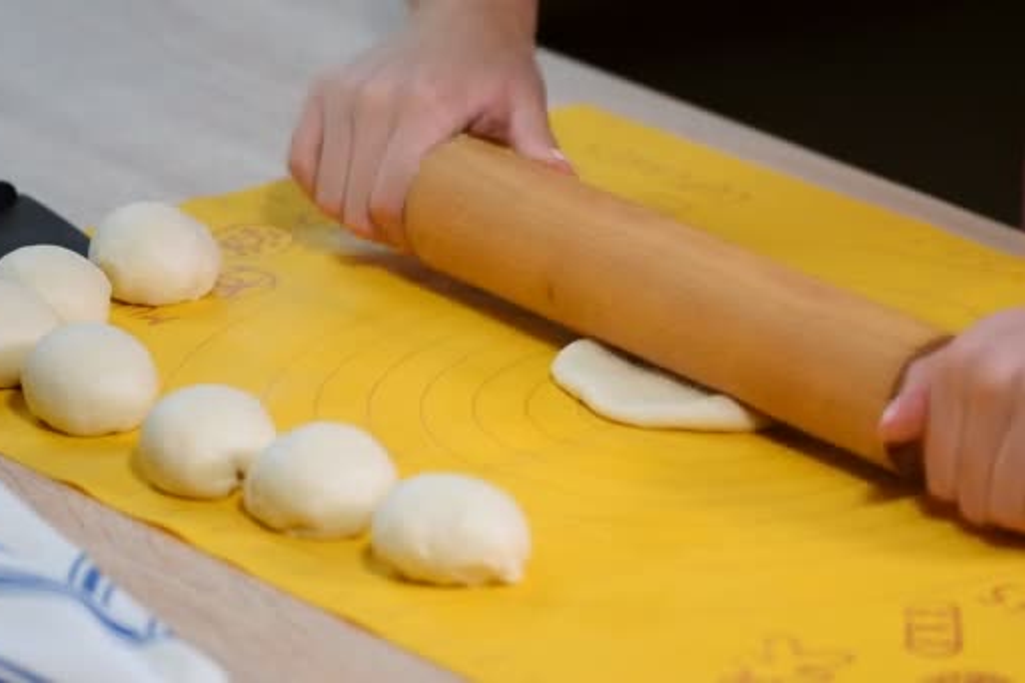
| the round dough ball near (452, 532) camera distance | 1108 mm |
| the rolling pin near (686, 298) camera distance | 1244 mm |
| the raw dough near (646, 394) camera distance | 1262 mm |
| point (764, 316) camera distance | 1222 mm |
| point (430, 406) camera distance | 1245 mm |
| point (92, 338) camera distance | 1221 mm |
